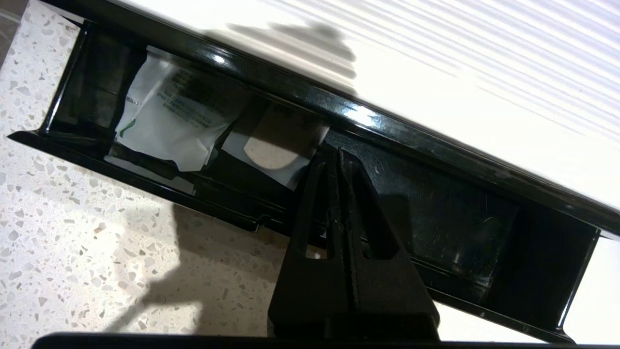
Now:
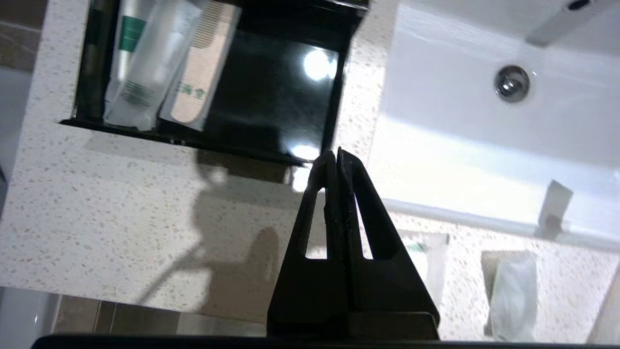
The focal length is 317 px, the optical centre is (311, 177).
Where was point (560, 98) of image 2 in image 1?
out of view
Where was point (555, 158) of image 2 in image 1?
out of view
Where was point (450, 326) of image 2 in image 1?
out of view
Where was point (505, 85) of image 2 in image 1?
out of view
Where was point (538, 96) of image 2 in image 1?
out of view
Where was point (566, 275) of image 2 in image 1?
out of view
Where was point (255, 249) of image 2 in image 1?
out of view
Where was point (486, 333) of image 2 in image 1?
out of view
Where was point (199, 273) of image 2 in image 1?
out of view
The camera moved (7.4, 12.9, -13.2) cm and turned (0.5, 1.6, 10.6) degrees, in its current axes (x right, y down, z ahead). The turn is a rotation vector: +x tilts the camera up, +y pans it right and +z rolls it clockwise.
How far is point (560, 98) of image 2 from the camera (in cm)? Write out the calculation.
In image 1: out of view, so can't triangulate
Estimated depth: about 47.7 cm
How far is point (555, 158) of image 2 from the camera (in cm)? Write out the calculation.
In image 1: out of view, so can't triangulate
Estimated depth: about 47.5 cm
